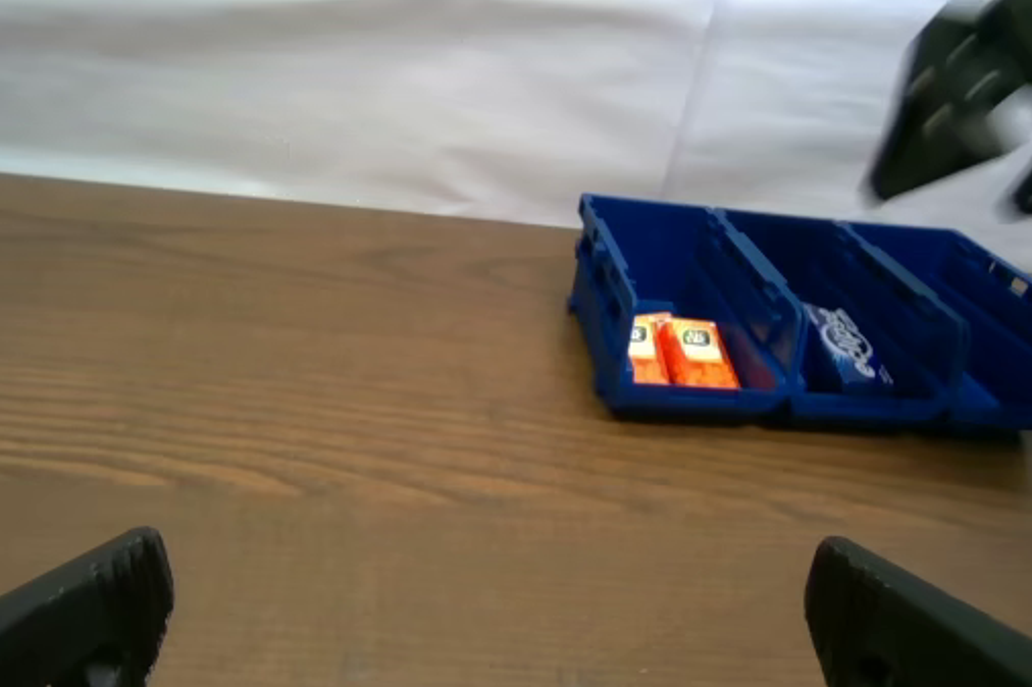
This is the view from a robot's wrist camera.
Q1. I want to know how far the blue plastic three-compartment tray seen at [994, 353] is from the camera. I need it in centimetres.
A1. The depth is 45cm.

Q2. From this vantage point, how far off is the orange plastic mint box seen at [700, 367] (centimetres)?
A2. It's about 40cm away.

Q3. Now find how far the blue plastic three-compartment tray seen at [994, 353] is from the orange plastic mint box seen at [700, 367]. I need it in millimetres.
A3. About 230mm, straight-line.

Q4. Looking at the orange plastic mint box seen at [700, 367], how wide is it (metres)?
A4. I'd say 0.04m.

